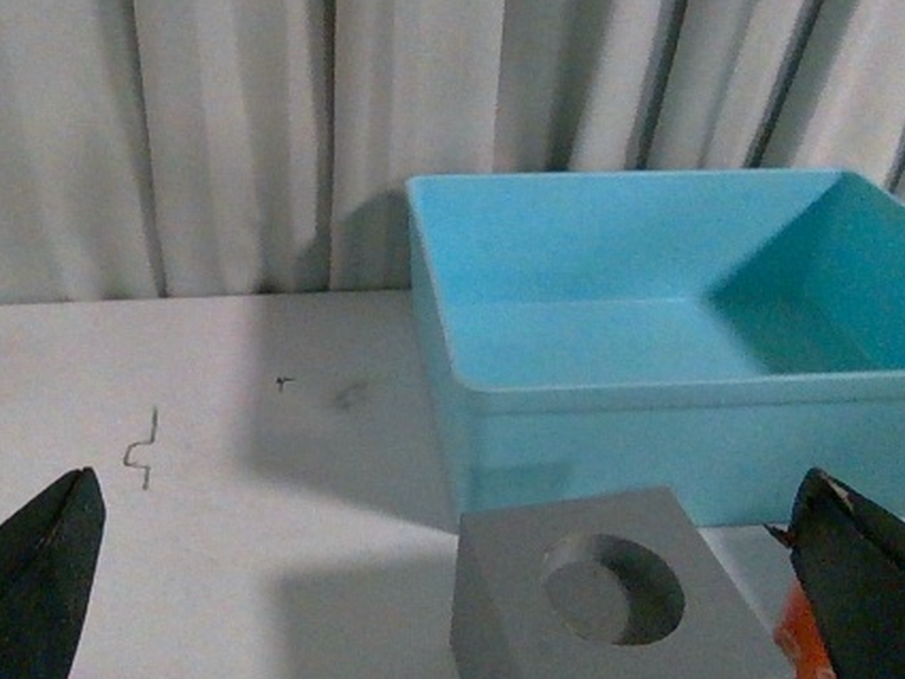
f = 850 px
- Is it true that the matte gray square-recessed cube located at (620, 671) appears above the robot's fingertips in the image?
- no
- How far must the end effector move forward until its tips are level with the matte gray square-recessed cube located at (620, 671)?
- 101 millimeters
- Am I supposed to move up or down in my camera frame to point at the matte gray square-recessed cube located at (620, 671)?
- down
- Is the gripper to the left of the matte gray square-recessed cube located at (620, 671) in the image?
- yes
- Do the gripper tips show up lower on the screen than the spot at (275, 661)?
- no
